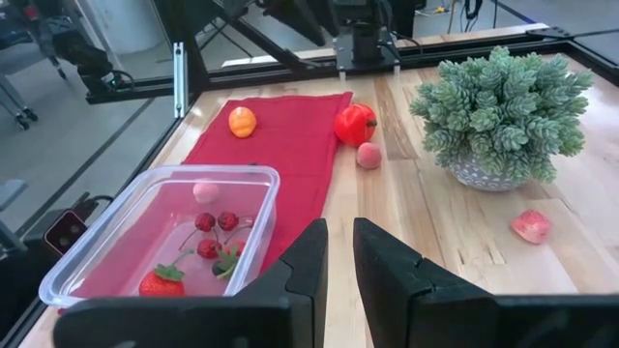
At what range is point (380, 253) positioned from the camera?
3.01 inches

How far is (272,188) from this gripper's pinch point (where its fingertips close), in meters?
0.20

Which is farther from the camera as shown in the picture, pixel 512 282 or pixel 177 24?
pixel 177 24

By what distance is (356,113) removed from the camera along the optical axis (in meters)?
0.43

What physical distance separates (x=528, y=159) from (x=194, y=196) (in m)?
0.34

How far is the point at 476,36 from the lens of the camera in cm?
68.4

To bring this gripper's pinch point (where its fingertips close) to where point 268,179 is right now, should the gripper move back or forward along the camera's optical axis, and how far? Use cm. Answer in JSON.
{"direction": "forward", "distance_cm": 21.4}

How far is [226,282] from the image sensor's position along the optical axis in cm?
30.1

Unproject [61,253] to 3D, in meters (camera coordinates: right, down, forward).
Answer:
(-0.268, 0.085, 0.333)

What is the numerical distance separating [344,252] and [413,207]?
0.10m

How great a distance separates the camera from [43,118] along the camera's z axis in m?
2.72

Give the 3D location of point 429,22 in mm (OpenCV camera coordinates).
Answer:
(1187, -1511, 3080)

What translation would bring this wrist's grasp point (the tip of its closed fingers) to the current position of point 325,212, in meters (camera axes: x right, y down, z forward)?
(0.007, 0.024, 0.253)

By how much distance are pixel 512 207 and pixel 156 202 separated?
0.39 m

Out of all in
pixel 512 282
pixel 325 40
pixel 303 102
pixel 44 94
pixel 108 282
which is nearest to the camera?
pixel 512 282

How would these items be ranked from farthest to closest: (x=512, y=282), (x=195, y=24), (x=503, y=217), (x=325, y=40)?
(x=195, y=24) > (x=325, y=40) > (x=503, y=217) > (x=512, y=282)

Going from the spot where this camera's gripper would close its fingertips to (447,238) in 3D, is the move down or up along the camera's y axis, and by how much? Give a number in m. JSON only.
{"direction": "down", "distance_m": 0.045}

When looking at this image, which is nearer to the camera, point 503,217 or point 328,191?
point 503,217

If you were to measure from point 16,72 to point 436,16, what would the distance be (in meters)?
4.51

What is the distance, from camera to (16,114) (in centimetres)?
271.4

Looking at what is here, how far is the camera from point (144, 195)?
0.35 meters

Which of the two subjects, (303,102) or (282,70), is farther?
(282,70)

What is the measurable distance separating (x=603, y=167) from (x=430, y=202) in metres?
0.20

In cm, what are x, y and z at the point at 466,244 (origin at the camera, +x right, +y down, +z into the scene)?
(15.2, 6.7, 30.3)

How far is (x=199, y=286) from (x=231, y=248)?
1.83 inches

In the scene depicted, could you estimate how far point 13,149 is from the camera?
2388 millimetres

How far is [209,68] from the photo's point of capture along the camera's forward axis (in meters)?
0.72
